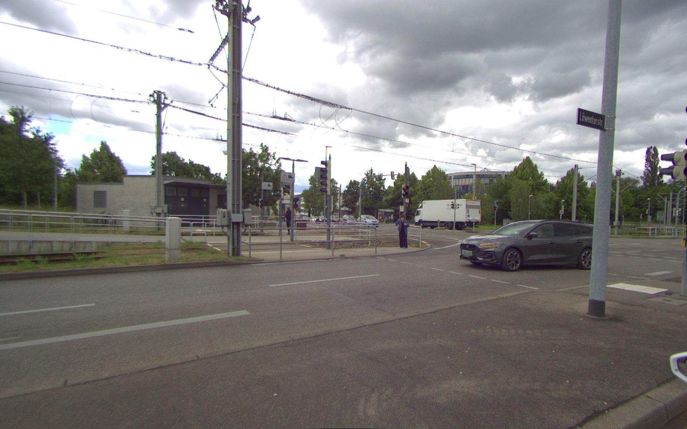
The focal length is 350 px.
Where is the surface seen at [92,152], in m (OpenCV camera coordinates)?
(-29.31, -7.21, 40.75)

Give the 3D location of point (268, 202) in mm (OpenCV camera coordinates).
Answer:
(-7617, -1347, 34605)

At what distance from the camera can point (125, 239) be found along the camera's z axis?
47.2ft

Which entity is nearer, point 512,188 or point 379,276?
point 379,276

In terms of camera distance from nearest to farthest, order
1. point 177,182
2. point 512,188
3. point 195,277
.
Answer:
point 195,277, point 177,182, point 512,188

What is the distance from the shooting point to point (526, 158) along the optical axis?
6696 cm

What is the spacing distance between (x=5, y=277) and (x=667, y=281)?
48.3 ft

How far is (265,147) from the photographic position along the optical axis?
33333mm

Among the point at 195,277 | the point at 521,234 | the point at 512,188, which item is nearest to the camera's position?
the point at 195,277

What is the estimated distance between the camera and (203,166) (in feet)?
198

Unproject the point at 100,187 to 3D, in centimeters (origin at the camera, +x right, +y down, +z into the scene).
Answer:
(-1966, -225, 2817)

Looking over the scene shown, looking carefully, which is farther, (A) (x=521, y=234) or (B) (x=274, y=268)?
(A) (x=521, y=234)

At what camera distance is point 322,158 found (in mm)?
14722

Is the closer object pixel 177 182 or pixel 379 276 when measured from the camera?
pixel 379 276

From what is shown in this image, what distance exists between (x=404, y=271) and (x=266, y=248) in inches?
274

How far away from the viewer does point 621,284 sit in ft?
25.4

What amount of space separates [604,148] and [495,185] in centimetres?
6670

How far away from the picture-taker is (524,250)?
10.4 metres

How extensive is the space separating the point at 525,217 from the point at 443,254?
1924 inches

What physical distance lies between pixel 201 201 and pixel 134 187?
549cm

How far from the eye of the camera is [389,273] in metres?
8.88

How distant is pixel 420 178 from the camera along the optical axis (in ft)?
247

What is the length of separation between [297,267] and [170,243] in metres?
3.84
